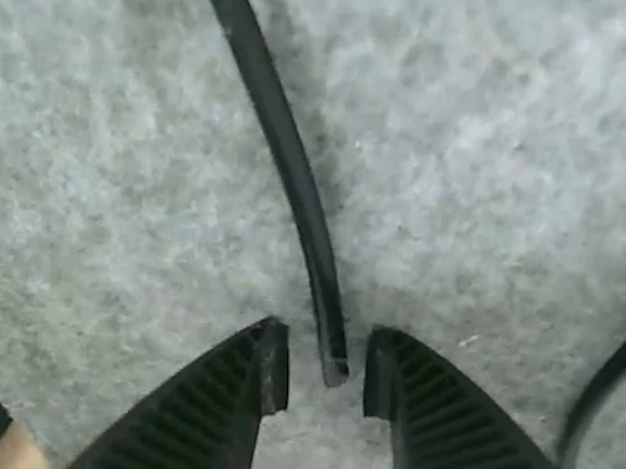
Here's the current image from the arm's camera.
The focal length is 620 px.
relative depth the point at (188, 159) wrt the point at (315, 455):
-3.1 centimeters
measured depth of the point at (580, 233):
10.4 centimeters
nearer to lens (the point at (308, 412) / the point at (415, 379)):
the point at (415, 379)
